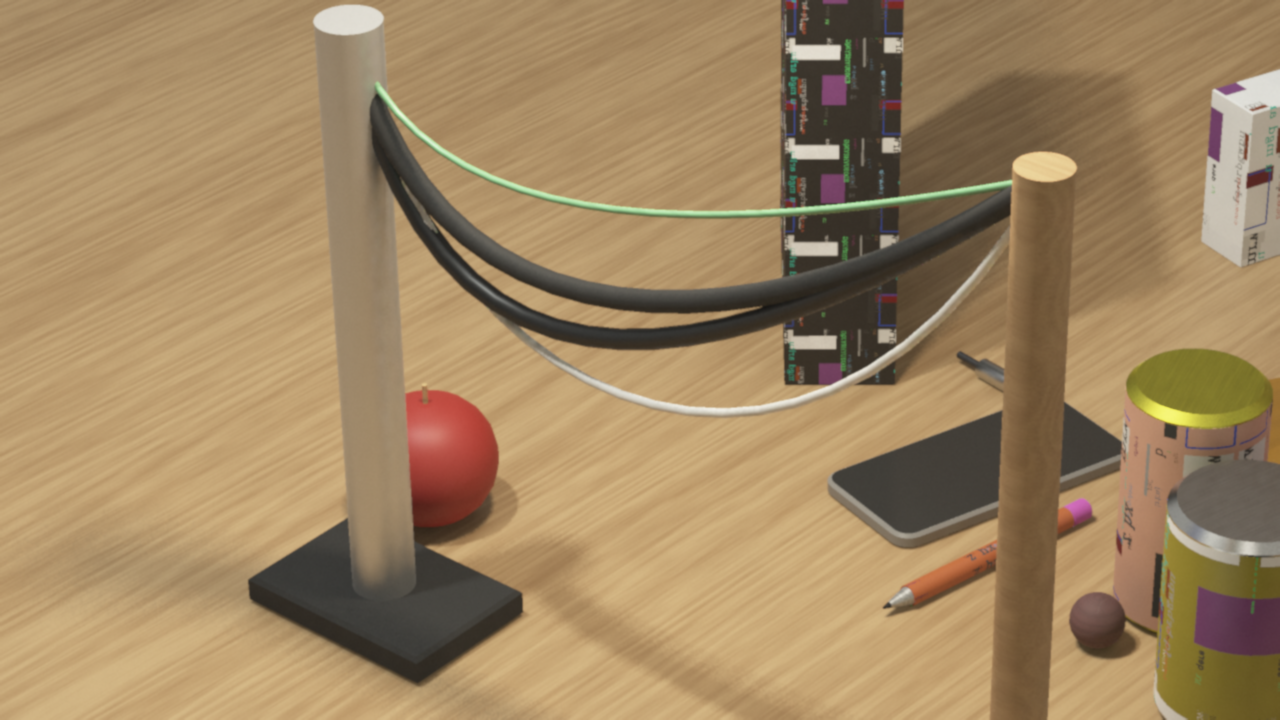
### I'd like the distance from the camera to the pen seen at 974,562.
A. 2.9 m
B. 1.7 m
B.

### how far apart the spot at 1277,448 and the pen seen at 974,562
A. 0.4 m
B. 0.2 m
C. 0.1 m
B.

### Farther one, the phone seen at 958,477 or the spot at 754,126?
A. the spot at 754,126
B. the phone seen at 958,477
A.

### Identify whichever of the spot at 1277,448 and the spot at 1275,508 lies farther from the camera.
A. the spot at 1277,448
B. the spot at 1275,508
A.

